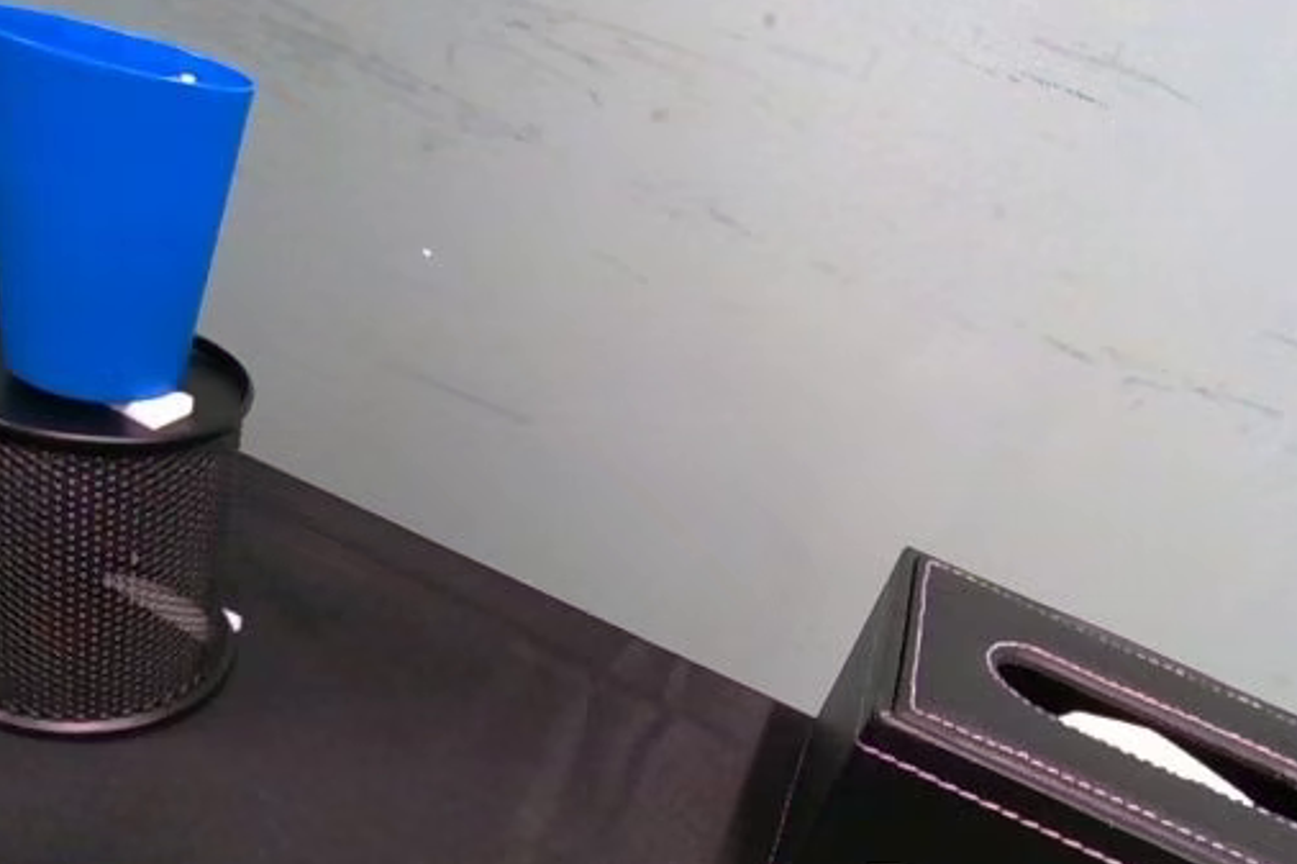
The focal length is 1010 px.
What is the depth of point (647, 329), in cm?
69.4
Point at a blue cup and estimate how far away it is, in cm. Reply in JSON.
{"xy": [111, 132], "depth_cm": 21.7}
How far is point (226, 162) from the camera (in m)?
0.24
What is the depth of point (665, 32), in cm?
61.9
